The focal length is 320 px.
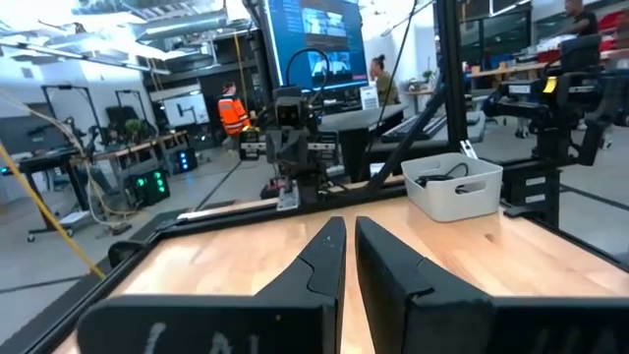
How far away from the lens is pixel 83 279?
8.232ft

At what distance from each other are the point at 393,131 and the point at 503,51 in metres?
4.878

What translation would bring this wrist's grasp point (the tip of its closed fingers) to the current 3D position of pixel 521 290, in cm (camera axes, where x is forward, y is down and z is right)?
(26.2, 11.1, 23.1)

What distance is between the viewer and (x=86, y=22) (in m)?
4.490

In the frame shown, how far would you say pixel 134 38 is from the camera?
16.229 ft

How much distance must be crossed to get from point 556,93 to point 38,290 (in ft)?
11.547

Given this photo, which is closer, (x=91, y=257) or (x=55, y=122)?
(x=91, y=257)

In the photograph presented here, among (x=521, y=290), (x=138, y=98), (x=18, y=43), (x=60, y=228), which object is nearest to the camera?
(x=521, y=290)

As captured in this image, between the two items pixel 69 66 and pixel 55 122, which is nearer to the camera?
pixel 55 122

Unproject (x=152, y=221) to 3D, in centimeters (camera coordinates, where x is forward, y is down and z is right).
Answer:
(364.4, 47.9, -188.9)

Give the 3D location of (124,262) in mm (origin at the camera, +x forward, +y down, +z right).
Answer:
(627, 163, -382)

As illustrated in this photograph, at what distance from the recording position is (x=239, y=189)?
388.3 centimetres

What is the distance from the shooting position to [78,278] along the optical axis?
264.2cm

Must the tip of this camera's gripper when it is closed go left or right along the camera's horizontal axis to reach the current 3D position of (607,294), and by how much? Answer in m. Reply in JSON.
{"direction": "right", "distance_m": 0.304}

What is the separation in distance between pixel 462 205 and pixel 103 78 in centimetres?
572.7

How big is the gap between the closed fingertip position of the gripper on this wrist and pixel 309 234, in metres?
0.537

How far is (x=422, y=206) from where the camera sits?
0.647m

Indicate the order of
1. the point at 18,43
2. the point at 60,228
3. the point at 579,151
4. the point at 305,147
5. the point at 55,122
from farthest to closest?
the point at 18,43 → the point at 55,122 → the point at 60,228 → the point at 579,151 → the point at 305,147

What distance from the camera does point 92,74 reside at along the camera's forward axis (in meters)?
4.696

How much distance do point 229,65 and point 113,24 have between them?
5.638 ft

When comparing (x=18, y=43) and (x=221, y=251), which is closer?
(x=221, y=251)

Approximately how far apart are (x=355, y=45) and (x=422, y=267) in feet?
5.150

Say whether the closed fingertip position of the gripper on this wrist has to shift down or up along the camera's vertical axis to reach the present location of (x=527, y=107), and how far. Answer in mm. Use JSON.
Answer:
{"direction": "up", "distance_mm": 198}

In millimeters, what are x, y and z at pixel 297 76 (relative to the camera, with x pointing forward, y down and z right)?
(1165, -380, -73)

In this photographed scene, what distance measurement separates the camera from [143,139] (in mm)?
4727

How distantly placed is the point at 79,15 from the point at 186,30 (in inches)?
53.93

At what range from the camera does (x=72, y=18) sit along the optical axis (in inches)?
168.48
